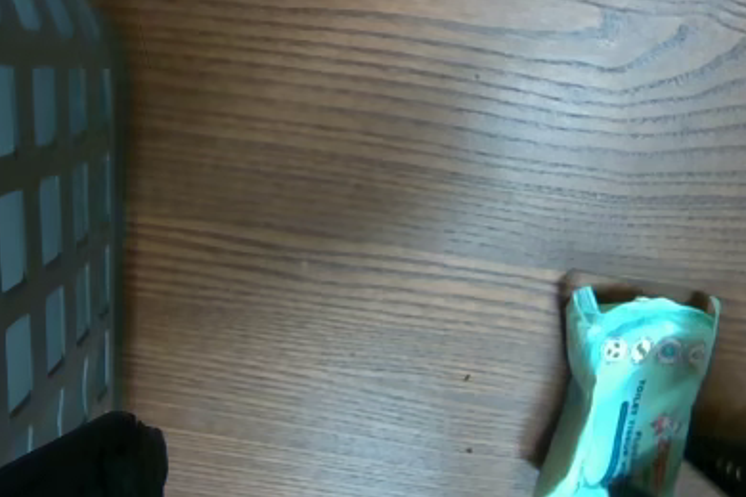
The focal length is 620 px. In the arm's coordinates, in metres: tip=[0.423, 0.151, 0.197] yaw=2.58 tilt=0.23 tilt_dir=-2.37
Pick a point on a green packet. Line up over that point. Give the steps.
Green packet: pixel (641, 343)
Going straight down, the gripper lands at: (421, 204)
Gap right in the picture ≈ 0.101 m
Gap up in the picture ≈ -0.061 m
Picture right, in the arm's axes = (cos(yaw), sin(yaw)) = (cos(2.58), sin(2.58)) = (-0.846, 0.533)
Picture up, in the arm's axes = (-sin(yaw), cos(yaw)) = (-0.533, -0.846)
Move = gap right × picture right + gap up × picture up = 0.101 × (-0.846, 0.533) + (-0.061) × (-0.533, -0.846) = (-0.053, 0.105) m
Target = tip + move = (0.423, 0.151) + (-0.053, 0.105) = (0.370, 0.256) m
Distance to move = √((-0.053)² + 0.105²) = 0.118 m
Lined up before the move (within 0.02 m)? 0.118 ≥ 0.02, so no
